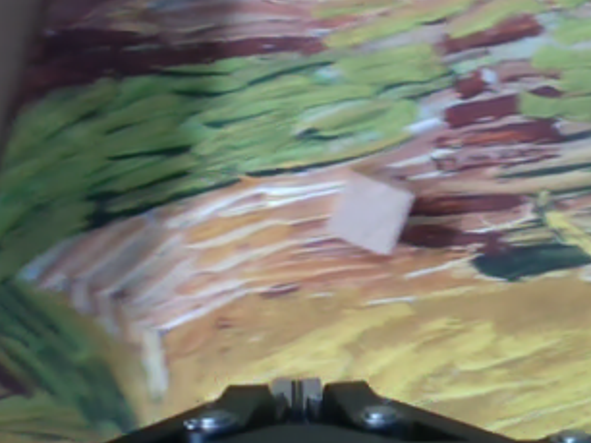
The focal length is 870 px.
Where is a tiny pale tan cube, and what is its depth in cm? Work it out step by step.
Location: (373, 204)
Opposite edges: (338, 199), (401, 226)
Size in the image = √((401 − 338)² + (226 − 199)²) = 69 px
True size ≈ 3.1 cm
Distance from the camera = focal length × true size / size in the image = 870 × 3.1 / 69 = 39.1 cm
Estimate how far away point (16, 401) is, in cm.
43.3
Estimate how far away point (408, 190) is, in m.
0.387
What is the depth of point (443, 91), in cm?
40.7
